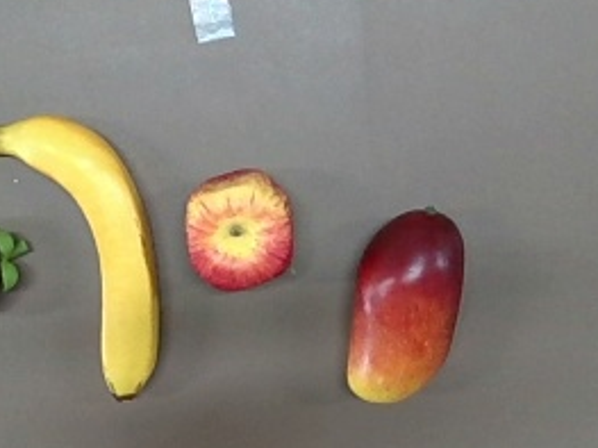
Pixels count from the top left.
If the picture were rotated 270 degrees clockwise, would the dark-red mango-like fruit at (410, 271) appear above or below the apple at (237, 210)?
above
To place a cup beside the apple on the side away from the long yellow banana, should it go right or left of the apple in the image?
right
If an outpainting tool extended the scene outward past the long yellow banana, away from the dark-red mango-like fruit at (410, 271), which border would grow, left or right?
left
